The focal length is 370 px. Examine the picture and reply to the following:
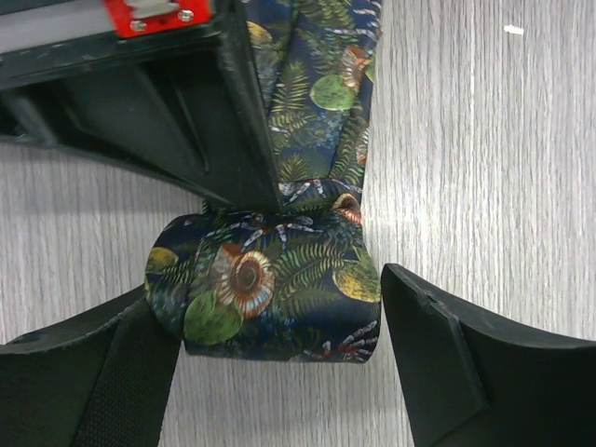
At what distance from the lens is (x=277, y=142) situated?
14.1 centimetres

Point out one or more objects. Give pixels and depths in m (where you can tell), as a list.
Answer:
- dark leaf-print tie [279,298]
- bench [484,140]: 0.163 m

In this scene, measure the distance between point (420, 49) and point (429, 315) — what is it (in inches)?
4.73

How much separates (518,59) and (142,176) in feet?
0.578

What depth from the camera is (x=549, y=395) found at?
57 mm

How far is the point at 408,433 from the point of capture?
167mm

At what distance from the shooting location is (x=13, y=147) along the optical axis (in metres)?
0.161

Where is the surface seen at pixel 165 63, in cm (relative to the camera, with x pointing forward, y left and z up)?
(9.4, 3.5, 4.2)

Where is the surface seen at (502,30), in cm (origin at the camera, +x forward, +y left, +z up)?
(16.2, -9.1, 8.7)

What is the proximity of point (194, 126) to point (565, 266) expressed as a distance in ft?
0.559

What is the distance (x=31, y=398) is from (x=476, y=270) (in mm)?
163

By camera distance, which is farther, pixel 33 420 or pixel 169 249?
pixel 169 249

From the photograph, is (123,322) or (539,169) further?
(539,169)

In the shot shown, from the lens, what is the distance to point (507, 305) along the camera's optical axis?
0.543 ft

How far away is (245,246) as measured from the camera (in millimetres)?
108

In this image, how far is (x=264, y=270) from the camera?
4.17 inches

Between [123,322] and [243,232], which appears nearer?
[123,322]

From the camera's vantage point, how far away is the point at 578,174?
16.4 cm
